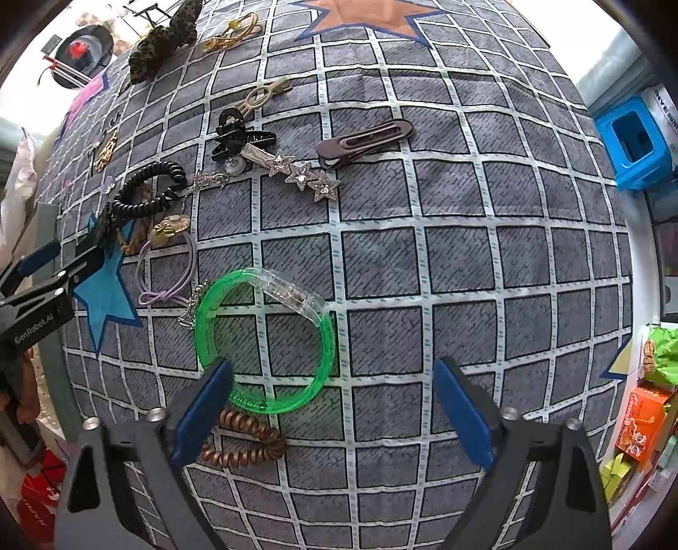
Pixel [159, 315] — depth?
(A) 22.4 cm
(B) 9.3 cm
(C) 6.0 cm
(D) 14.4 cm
(D) 14.4 cm
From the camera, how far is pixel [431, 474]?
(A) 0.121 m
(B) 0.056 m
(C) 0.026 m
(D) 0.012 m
(A) 0.121 m
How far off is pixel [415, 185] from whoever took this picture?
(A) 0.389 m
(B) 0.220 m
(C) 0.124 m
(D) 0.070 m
(C) 0.124 m
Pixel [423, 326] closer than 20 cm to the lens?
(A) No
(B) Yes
(B) Yes
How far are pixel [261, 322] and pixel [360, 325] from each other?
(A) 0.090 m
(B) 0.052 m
(B) 0.052 m
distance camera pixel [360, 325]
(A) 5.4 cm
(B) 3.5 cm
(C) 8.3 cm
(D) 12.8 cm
(D) 12.8 cm
